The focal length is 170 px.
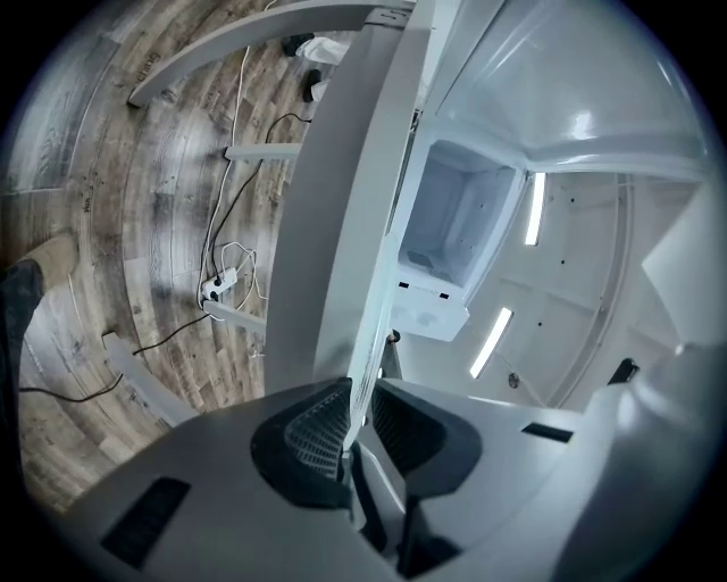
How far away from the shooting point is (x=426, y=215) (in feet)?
1.684

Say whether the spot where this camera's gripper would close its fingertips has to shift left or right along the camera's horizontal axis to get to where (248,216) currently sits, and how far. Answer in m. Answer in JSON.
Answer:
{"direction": "left", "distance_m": 0.667}

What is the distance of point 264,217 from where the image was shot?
3.124 feet

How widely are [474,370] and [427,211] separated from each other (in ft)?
9.174

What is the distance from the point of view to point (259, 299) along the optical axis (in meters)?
1.116

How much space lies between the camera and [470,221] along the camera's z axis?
0.416 meters

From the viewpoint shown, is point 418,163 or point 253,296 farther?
point 253,296

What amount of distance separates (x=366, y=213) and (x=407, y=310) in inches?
12.50

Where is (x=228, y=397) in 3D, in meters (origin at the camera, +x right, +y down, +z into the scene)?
(-0.920, 0.709, 0.873)

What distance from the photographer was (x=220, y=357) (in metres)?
0.796

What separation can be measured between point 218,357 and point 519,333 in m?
3.974

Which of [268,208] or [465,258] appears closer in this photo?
[465,258]

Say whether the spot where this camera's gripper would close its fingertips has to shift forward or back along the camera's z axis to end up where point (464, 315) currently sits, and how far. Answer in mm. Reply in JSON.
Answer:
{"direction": "forward", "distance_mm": 258}

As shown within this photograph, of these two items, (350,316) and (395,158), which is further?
(350,316)

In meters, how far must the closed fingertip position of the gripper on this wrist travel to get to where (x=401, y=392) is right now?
0.030

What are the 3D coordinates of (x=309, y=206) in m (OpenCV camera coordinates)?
(-0.034, -0.053, 0.096)

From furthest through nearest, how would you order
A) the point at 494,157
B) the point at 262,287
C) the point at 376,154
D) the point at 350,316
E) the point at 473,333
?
the point at 473,333, the point at 262,287, the point at 494,157, the point at 350,316, the point at 376,154

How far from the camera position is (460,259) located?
42.3cm

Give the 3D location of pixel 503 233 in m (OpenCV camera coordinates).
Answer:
(0.286, -0.122, 0.284)

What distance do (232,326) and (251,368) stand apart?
0.466 meters

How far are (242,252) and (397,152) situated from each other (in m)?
1.080

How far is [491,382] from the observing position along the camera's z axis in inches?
99.98

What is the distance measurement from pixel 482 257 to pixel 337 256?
35.1 centimetres

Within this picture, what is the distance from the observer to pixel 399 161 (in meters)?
0.076

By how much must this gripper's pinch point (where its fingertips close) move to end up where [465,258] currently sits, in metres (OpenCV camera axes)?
(0.251, -0.142, 0.289)

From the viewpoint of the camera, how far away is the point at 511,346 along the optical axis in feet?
8.132

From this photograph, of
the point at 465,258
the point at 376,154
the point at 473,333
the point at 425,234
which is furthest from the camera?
the point at 473,333
